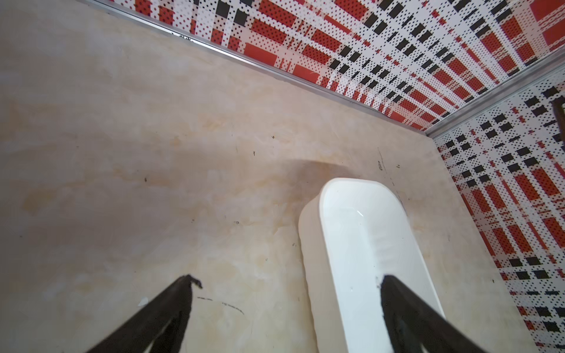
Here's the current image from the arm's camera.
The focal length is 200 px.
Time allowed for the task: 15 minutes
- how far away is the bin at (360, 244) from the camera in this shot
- 11.9 inches
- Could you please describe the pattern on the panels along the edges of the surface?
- The panels have a plaid-like pattern of red, black and white.
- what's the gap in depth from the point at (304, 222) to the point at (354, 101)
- 11.1 inches
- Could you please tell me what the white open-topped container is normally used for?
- Holding or storing items
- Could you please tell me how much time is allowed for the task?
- 15 minutes
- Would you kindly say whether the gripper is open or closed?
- Open
